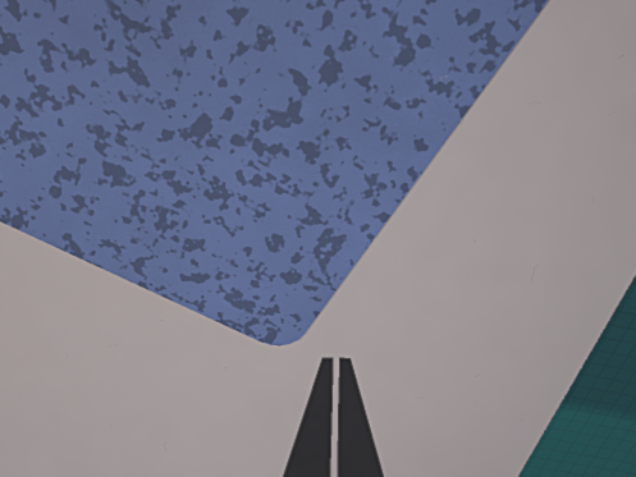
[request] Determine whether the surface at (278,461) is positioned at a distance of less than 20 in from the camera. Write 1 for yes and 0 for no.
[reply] 1
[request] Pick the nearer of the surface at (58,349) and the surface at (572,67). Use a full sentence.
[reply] Measured from the camera, the closer of the surface at (58,349) and the surface at (572,67) is the surface at (572,67).
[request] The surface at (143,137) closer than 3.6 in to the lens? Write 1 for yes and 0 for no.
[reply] 0
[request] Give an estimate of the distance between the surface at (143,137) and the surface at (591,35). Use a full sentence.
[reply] The surface at (143,137) and the surface at (591,35) are 6.7 in apart.
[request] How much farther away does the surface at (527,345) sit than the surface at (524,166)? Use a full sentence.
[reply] Along the optical axis, the surface at (527,345) lies beyond the surface at (524,166) by 1.8 in.
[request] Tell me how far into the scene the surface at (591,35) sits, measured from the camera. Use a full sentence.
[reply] By my estimate, the surface at (591,35) is 7.2 in from the camera.
